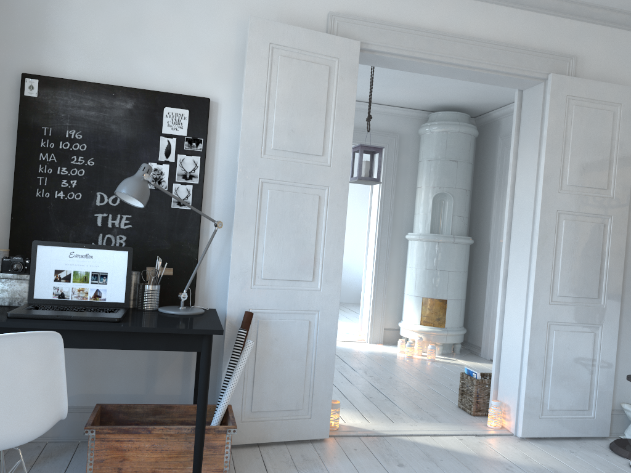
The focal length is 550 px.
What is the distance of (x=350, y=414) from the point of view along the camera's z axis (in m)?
3.76

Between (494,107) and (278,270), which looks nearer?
(278,270)

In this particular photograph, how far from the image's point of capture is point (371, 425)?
3530mm

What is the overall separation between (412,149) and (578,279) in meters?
3.38

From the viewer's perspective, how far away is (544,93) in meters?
3.55

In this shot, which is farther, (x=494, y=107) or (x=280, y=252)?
(x=494, y=107)

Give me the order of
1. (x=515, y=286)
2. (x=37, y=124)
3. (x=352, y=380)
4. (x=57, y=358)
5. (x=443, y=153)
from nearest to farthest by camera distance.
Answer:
1. (x=57, y=358)
2. (x=37, y=124)
3. (x=515, y=286)
4. (x=352, y=380)
5. (x=443, y=153)

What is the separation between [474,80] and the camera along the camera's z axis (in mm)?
3635

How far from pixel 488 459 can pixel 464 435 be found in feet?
1.20

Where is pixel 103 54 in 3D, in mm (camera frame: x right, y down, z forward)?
(-1137, -1029, 2926)

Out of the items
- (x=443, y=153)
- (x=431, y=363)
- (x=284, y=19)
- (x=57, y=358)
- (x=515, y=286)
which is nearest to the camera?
(x=57, y=358)

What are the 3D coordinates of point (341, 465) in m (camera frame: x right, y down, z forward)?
(0.13, 1.16, 2.88)

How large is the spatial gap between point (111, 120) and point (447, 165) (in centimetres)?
410

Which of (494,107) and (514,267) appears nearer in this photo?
(514,267)

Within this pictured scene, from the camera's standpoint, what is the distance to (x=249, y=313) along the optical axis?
2918mm

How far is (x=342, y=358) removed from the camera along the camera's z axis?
5.50 m

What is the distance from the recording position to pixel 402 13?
3.31 metres

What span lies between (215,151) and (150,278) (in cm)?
80

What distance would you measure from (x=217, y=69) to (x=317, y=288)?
1.36 metres

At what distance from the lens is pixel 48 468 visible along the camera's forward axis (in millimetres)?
2583

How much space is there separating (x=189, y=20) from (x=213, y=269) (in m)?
1.39

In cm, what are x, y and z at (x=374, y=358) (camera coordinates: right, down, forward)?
(61, 116, 564)

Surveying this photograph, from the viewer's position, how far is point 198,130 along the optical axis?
3.00 metres
